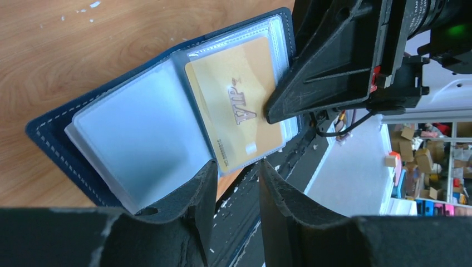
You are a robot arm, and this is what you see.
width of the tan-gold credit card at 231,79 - 4.9cm.
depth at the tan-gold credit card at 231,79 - 15.2cm.
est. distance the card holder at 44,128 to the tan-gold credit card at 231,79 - 10.0cm.
